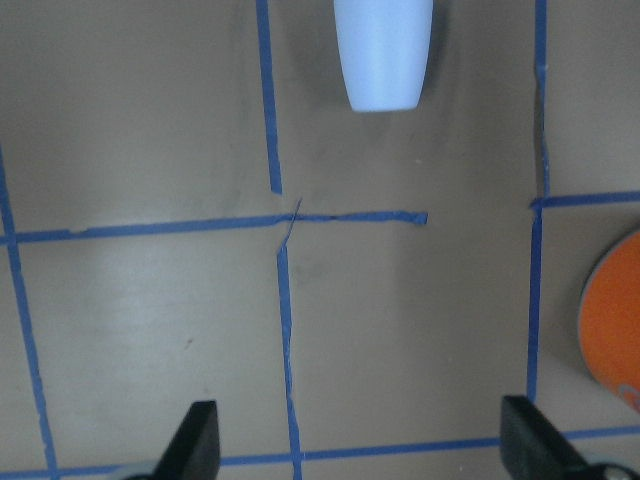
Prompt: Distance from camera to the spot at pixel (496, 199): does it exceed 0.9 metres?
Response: no

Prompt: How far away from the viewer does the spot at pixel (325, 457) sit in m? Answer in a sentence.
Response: From the lens, the spot at pixel (325, 457) is about 0.469 metres away.

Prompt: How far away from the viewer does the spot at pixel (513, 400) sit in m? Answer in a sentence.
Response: Along the camera's viewing axis, the spot at pixel (513, 400) is 0.139 metres out.

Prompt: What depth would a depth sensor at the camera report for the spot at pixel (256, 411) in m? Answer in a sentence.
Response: The spot at pixel (256, 411) appears at a camera distance of 0.457 metres.

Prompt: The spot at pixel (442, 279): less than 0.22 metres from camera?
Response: no

